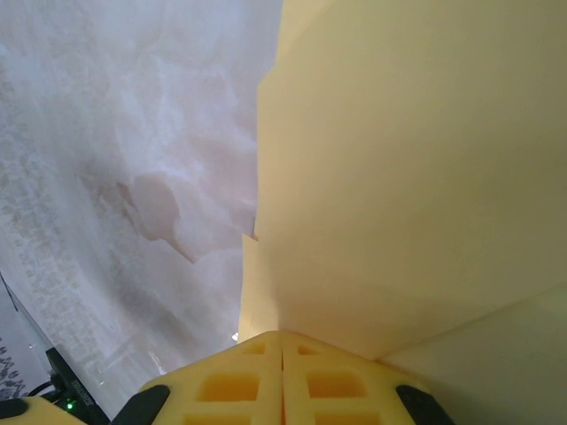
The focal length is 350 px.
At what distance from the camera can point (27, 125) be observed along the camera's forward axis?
6.96 inches

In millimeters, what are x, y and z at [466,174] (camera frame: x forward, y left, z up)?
(50, -26, 6)

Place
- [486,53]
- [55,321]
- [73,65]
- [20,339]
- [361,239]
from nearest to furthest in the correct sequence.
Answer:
[486,53], [361,239], [73,65], [55,321], [20,339]

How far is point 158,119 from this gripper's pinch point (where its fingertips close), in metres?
0.072

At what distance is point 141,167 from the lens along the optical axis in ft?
0.367

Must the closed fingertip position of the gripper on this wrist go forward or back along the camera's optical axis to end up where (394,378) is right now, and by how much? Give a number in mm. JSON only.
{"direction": "back", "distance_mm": 28}

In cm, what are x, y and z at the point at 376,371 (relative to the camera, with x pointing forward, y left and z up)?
(6.8, -1.8, -3.0)

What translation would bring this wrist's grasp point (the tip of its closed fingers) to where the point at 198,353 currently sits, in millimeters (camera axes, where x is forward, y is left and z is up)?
(41, 34, -18)

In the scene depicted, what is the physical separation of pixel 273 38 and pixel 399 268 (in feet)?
0.155

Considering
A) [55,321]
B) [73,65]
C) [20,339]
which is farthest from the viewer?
[20,339]

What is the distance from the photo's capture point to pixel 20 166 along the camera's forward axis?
0.216 m

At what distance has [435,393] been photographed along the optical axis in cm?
6.7

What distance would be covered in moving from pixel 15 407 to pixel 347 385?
11.5 cm

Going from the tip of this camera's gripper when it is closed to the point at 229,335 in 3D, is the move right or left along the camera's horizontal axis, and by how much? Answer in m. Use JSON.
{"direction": "left", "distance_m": 0.018}

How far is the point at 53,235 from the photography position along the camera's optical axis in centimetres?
22.2

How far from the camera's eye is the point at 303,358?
7.3cm

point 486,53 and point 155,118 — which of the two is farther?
point 155,118

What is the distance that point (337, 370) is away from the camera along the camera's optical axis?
0.069 m

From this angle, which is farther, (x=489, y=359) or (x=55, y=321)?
(x=55, y=321)

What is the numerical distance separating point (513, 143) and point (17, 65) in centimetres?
19.7

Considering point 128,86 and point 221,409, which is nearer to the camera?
point 221,409

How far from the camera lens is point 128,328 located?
0.182 m

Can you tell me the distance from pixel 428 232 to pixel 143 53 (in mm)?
82

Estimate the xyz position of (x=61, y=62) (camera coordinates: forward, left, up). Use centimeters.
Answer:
(12.4, 8.0, 5.5)

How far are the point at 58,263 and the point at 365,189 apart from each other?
25.2cm

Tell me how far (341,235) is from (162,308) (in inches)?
4.00

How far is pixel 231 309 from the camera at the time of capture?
0.347 ft
